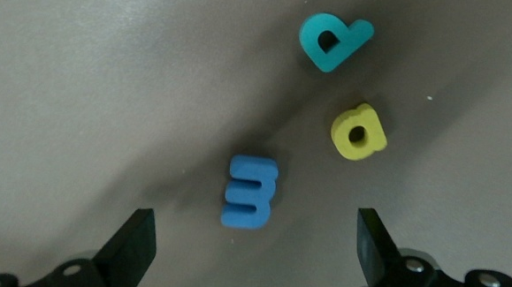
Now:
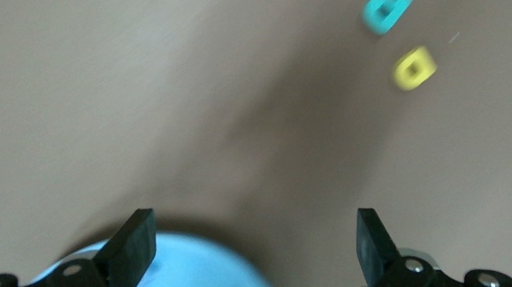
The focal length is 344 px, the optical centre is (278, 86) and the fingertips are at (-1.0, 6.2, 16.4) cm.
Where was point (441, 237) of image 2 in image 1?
out of view
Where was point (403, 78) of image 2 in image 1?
[345, 143]
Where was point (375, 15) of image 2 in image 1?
[315, 42]
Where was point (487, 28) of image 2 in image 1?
[478, 94]
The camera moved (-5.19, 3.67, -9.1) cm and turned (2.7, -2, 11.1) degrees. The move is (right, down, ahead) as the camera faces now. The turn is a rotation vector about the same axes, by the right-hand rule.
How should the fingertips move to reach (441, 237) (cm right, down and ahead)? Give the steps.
In image 1: out of view, so can't triangulate
Depth ~ 29.2 cm
Right of the camera ~ 14.0 cm
Down from the camera ~ 13.0 cm
Offset = (right, down, depth) - fingertips = (14.0, 13.0, 29.2) - (-1.0, 6.2, 16.4) = (15.0, 6.8, 12.8) cm
Would the fingertips close on that exact spot? no
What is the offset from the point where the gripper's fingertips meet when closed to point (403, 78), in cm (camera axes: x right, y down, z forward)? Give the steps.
In image 1: (345, 143)
Lens distortion: small
Without the rotation = (345, 143) rotated by (-2.7, 2, -11.1) degrees = (370, 145)
Disparity in y = 145 - 78 = 67 px
Pixels from centre = 145 - 86 = 59 px
Depth = (focal length * move down - pixels from centre * move ahead) / disparity = (344 * 3.67 - 59 * (-9.1)) / 67 = (1262.48 - (-536.9)) / 67 = 1799.38 / 67 = 26.9 cm
Right of the camera = (x - centre x) * depth / focal length = (403 - 278) * 26.9 / 344 = 9.8 cm
Down from the camera = (y - centre y) * depth / focal length = (78 - 86) * 26.9 / 344 = -0.6 cm
Offset = (right, down, depth) - fingertips = (9.8, -0.6, 26.9) - (-1.0, 6.2, 16.4) = (10.8, -6.8, 10.5) cm
Would the fingertips close on that exact spot? no
